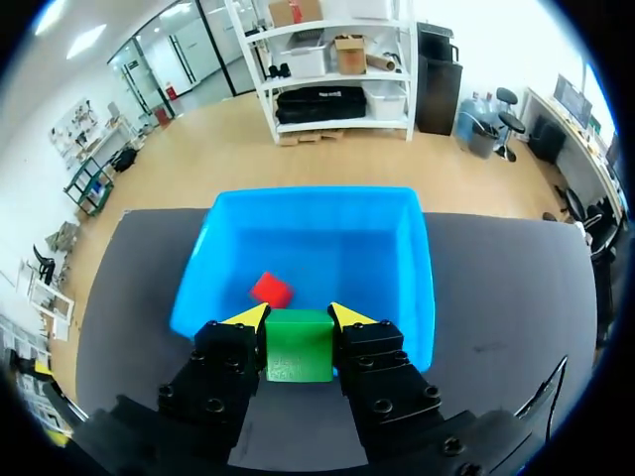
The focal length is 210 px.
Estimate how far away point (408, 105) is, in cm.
121.4
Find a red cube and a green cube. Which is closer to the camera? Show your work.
Red cube: pixel (270, 290), depth ≈ 20.4 cm
Green cube: pixel (299, 334), depth ≈ 9.5 cm
Comparison: 9.5 < 20.4
Closer to the camera: green cube
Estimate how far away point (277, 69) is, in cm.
122.0
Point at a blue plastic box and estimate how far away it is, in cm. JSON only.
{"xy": [347, 245], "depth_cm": 24.9}
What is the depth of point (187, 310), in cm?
17.5
